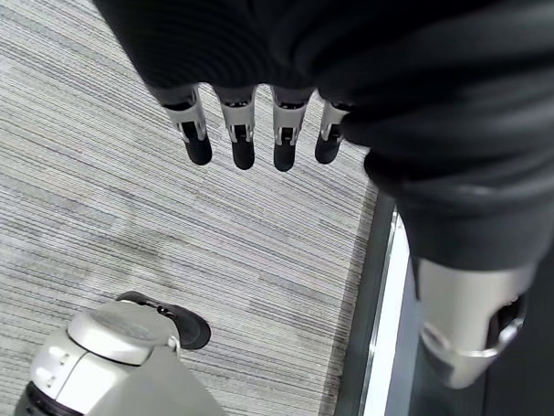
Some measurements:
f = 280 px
| est. distance the surface at column 78, row 69 to the surface at column 135, row 213 | 306 mm |
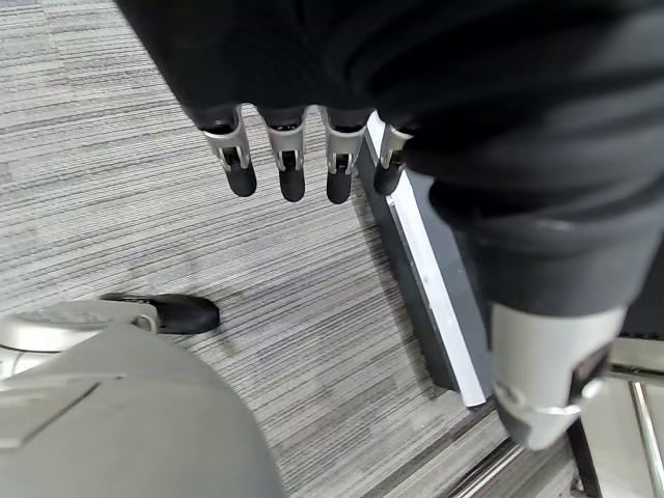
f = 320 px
| est. distance the surface at column 183, row 461 to the surface at column 194, row 407 | 30 mm |
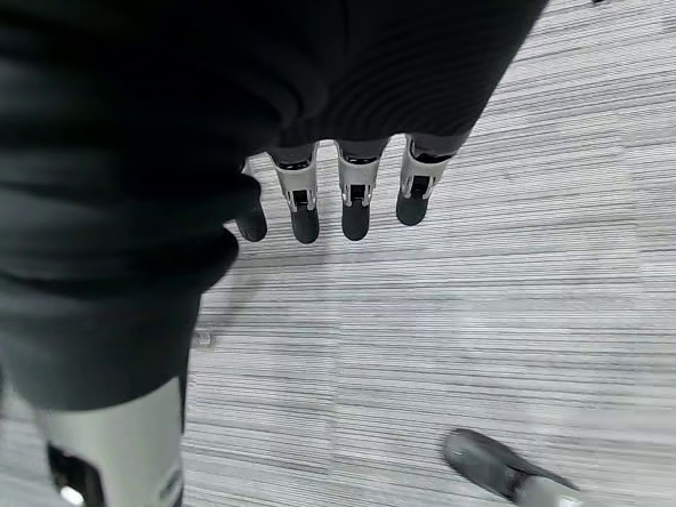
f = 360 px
| est. distance the surface at column 664, row 201 to the surface at column 581, row 260 | 144 mm |
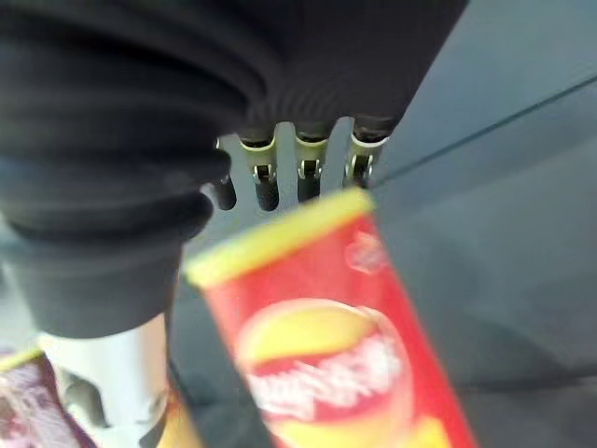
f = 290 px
| est. distance the surface at column 392, row 126 to the surface at column 564, row 89 | 202 mm |
